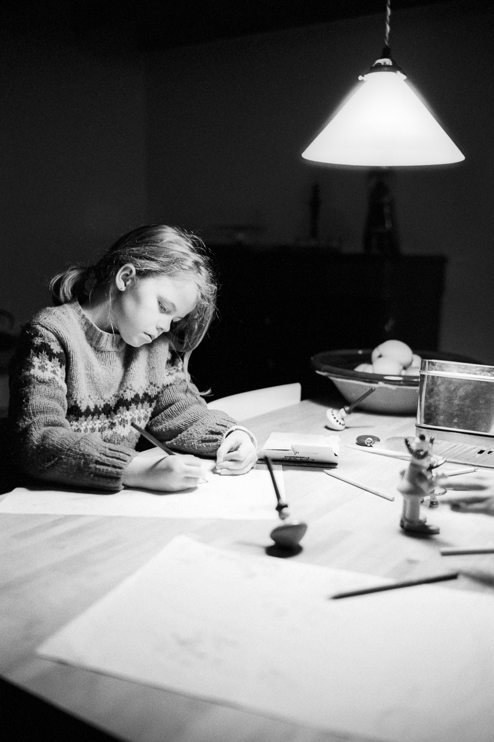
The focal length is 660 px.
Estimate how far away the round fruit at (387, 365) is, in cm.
161.4
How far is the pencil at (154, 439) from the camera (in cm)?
111.4
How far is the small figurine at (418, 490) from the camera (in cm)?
91.2
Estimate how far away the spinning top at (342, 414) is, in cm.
147.3
